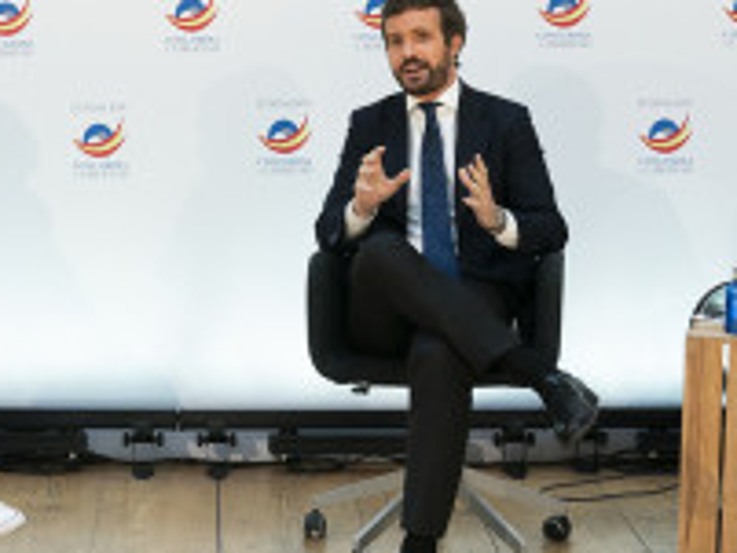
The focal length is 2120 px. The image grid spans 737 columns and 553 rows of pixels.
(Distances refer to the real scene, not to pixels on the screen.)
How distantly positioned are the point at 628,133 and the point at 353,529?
1479 millimetres

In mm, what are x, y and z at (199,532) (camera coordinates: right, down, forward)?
(-407, 618, 5102)

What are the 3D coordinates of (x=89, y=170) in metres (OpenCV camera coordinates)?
(-0.77, -0.30, 5.84)

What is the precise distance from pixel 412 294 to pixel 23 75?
1.71 metres

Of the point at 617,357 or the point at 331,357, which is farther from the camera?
the point at 617,357

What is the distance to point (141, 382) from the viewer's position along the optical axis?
5.91m

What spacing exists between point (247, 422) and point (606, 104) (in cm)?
133

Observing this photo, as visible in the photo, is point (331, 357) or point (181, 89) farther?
point (181, 89)

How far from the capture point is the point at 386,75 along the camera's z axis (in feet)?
19.1

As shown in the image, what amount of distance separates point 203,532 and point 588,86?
1.72m

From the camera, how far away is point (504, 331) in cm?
455

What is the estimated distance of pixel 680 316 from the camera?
5998 mm

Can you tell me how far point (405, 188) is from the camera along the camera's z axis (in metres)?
4.92

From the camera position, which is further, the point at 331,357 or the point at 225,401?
the point at 225,401

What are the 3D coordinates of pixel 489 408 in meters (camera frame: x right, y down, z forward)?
(0.33, 0.37, 6.00)

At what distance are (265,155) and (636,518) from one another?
1.42 meters

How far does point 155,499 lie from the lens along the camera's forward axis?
5460 mm

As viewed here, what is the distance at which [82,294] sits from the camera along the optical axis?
5.88 m

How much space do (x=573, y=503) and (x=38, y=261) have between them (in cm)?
161

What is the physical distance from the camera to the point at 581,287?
5.97m

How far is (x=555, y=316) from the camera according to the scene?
189 inches
